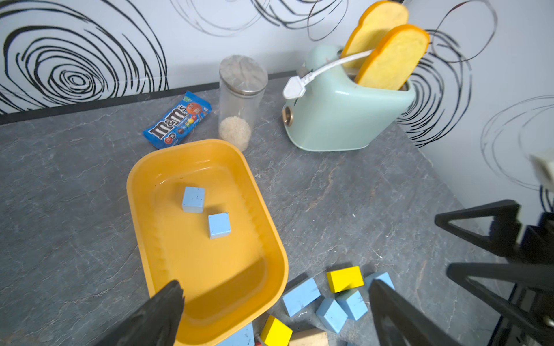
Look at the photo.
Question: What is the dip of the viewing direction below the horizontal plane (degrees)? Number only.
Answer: 58

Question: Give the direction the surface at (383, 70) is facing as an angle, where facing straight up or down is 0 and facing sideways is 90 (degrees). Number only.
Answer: 79

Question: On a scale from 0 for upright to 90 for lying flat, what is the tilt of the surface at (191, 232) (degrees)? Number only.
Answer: 89

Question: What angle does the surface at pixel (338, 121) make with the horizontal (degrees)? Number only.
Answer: 89

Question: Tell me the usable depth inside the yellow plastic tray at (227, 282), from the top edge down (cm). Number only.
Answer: 6.2

